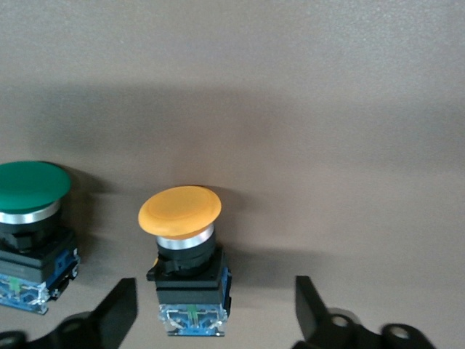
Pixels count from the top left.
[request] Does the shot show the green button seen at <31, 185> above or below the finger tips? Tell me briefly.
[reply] In the shot, the green button seen at <31, 185> is above the finger tips.
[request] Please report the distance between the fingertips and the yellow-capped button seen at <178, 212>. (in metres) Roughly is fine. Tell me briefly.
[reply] My estimate: 0.06 meters.
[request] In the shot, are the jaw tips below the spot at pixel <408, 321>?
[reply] No.
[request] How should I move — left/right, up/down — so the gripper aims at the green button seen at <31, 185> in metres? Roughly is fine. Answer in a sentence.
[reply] Move 0.09 meters left and 0.06 meters up to align with the green button seen at <31, 185>.
